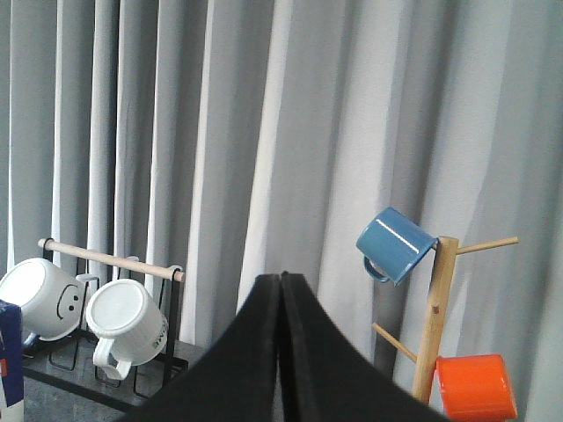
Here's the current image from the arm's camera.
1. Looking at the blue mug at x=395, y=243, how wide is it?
2.8 in
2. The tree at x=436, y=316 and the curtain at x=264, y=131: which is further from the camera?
the curtain
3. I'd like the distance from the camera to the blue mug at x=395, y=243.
19.2 in
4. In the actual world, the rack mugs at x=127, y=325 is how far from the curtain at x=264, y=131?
13.1 in
